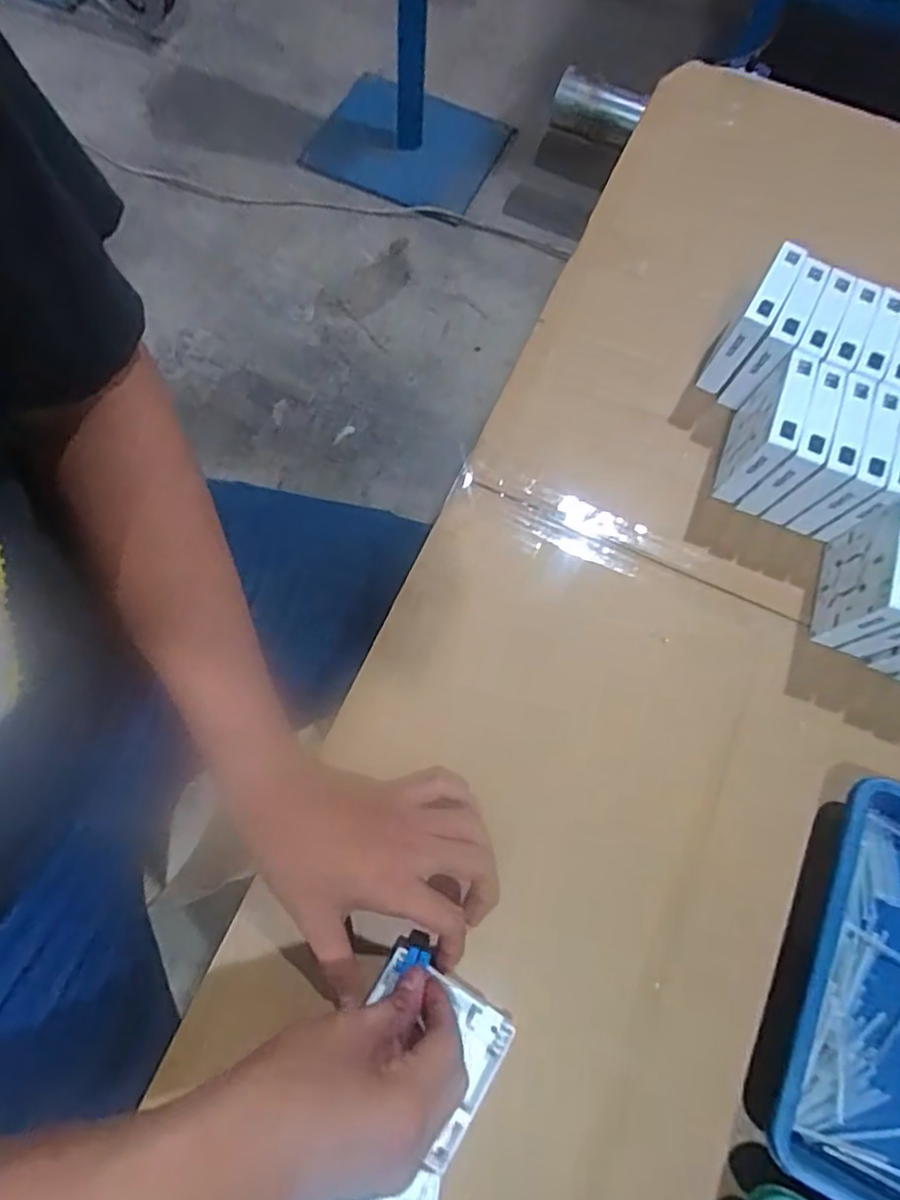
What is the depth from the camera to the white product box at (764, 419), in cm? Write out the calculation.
Edges: (792, 353), (742, 498)
True span across the view ≈ 12.1 cm
Span in the image = √((792 − 742)² + (498 − 353)²) = 153 px
Focal length ≈ 640 px
Distance = focal length × true span ÷ span in the image = 640 × 12.1 ÷ 153 = 50.6 cm
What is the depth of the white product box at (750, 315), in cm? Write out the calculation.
Edges: (802, 249), (702, 392)
True span across the view ≈ 14.6 cm
Span in the image = √((802 − 702)² + (392 − 249)²) = 174 px
Distance = focal length × true span ÷ span in the image = 640 × 14.6 ÷ 174 = 53.7 cm
